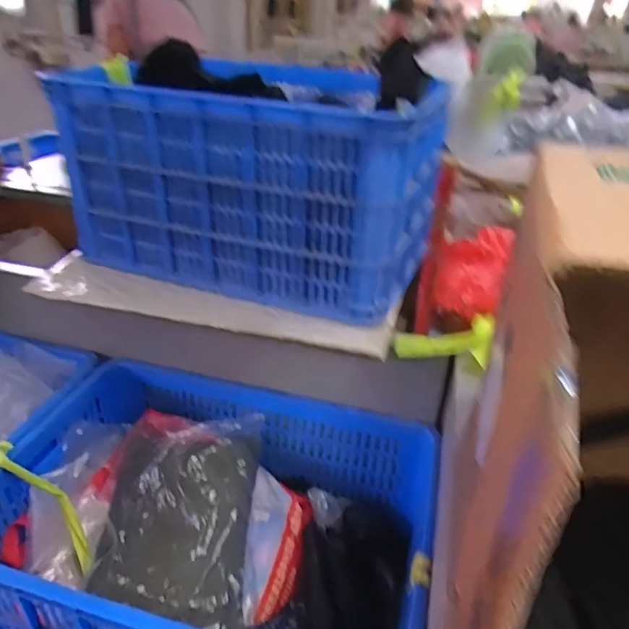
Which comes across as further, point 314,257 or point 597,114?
point 597,114

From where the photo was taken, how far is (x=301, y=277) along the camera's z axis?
0.816m

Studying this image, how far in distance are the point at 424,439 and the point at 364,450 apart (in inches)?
4.46

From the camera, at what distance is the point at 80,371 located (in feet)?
3.154

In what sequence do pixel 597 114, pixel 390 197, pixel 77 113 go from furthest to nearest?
pixel 597 114 > pixel 77 113 > pixel 390 197

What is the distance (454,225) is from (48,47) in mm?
1015

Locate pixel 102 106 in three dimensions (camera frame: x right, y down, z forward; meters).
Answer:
(-0.310, -0.304, 0.773)

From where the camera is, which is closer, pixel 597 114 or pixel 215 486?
pixel 215 486

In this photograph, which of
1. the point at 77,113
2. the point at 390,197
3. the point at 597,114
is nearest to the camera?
the point at 390,197

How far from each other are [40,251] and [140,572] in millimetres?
852

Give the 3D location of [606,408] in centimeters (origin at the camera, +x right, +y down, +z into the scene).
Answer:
(35.7, 11.4, 64.5)

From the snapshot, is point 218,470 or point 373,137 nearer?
point 373,137

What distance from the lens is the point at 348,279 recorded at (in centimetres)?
77.0

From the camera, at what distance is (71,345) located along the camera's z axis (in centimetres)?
94.8

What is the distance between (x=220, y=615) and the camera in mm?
702

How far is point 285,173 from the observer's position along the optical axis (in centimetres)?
77.4

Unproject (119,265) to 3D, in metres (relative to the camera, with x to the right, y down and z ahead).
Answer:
(-0.339, -0.085, 0.920)

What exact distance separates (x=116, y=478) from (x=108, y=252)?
0.385 m

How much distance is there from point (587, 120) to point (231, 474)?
5.339ft

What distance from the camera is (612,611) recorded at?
412 millimetres

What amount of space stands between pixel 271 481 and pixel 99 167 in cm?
60.0

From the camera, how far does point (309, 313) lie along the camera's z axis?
2.721 ft

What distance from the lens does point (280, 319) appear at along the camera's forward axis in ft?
2.634
